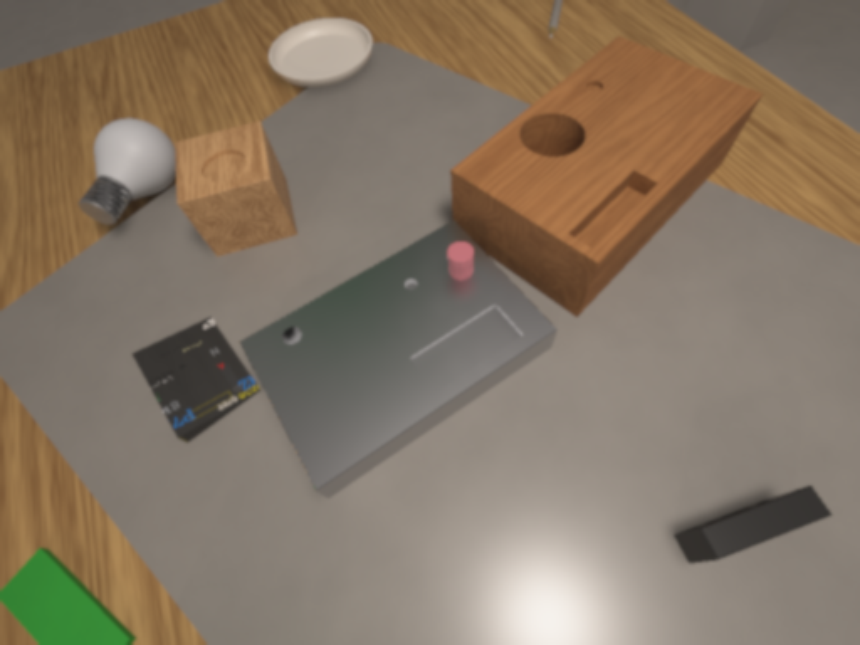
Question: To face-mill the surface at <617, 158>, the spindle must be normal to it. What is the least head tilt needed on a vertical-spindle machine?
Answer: 0 degrees

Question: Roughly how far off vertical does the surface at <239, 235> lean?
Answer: 0 degrees

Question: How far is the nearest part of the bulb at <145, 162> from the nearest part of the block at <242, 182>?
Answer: 2.8 centimeters

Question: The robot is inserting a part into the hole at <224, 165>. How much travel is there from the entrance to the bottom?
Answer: 0.3 centimeters

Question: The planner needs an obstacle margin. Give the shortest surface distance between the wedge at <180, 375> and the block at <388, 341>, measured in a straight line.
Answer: 0.5 centimeters

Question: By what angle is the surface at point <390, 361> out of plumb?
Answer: 90 degrees

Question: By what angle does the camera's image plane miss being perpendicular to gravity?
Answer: 30 degrees

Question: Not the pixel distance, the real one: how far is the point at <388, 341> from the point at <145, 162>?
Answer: 24.2 centimeters

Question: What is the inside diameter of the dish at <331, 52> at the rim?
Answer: 9.5 centimeters

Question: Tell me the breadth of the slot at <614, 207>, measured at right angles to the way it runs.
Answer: 1.6 centimeters

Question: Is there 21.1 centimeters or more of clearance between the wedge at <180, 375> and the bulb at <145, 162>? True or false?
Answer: False

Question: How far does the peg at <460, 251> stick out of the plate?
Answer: 1.9 centimeters

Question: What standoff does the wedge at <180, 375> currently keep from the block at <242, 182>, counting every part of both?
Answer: 5.3 centimeters

